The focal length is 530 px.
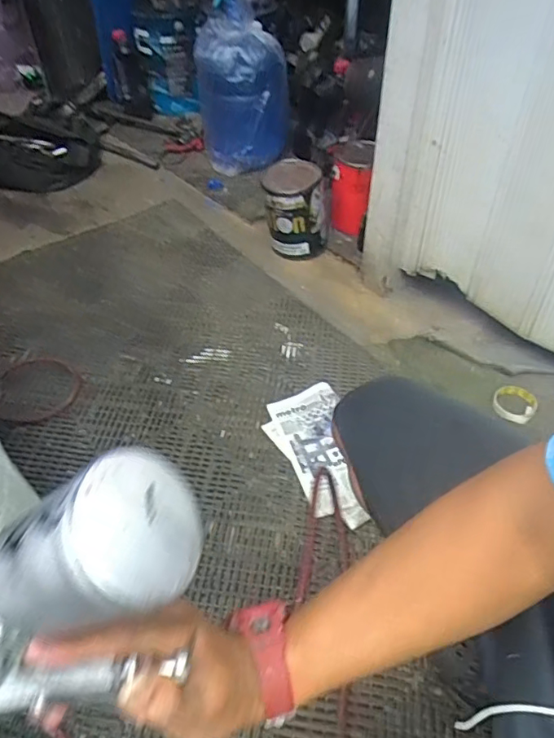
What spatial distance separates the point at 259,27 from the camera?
1608mm

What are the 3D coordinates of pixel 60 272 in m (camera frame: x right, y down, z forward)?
(-0.579, -0.258, 1.427)

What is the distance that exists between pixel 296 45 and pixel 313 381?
1666 millimetres

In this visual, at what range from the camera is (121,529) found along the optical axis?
257 millimetres

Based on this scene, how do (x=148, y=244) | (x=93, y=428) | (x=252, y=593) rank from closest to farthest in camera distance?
(x=252, y=593)
(x=93, y=428)
(x=148, y=244)

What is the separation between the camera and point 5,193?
175.1cm

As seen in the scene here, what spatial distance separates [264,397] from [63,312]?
575mm

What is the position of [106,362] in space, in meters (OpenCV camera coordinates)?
(-0.379, -0.014, 1.184)

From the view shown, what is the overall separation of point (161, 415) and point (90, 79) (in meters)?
1.749

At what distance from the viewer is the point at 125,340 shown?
4.086 ft

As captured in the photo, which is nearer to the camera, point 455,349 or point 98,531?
point 98,531

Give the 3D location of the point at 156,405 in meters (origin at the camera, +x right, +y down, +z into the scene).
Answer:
(-0.249, 0.075, 1.097)

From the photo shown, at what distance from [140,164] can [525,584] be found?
186.0 cm

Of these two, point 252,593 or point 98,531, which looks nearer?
point 98,531

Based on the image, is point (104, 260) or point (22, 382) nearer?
point (22, 382)

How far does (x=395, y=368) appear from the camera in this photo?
3.889 ft

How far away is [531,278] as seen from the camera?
1124mm

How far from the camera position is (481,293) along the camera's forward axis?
1.194m

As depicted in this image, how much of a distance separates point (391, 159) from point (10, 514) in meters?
0.958

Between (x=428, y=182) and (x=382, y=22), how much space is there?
1093 mm

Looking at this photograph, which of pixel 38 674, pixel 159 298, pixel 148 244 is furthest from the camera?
pixel 148 244

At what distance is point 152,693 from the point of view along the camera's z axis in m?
0.297

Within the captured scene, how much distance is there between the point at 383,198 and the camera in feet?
3.799
